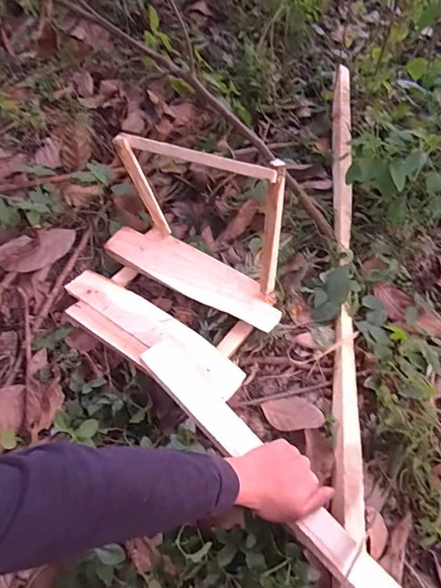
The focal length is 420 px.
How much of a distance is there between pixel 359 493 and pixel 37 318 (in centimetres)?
58.0

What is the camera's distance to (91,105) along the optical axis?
1.054m

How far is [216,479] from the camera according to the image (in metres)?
0.438

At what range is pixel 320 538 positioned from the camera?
0.529 meters

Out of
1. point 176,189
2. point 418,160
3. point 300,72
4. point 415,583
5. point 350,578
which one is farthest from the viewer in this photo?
point 300,72

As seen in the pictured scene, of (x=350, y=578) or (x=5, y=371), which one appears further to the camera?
(x=5, y=371)

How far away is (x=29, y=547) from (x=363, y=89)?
1.215m

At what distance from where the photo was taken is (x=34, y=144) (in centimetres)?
91.1

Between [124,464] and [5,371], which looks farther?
[5,371]

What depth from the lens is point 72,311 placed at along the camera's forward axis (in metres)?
0.709

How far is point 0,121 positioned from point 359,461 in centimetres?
92.7

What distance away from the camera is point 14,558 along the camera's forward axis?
0.896 ft

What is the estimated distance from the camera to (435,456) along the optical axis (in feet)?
2.107

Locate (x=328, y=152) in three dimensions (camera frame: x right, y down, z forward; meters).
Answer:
(0.254, -0.333, 0.981)

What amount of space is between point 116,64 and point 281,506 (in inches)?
46.19

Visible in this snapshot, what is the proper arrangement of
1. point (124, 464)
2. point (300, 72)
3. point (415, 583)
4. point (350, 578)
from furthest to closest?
point (300, 72) > point (415, 583) > point (350, 578) > point (124, 464)

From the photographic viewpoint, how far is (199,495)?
415 millimetres

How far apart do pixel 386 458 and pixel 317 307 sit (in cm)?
26.6

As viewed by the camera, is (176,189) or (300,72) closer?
(176,189)

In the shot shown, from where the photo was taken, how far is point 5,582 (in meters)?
0.514

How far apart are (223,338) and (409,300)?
349mm

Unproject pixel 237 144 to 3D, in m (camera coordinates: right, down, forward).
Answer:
(0.042, -0.377, 1.056)

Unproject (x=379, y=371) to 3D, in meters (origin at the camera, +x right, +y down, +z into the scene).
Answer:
(0.260, 0.126, 0.683)
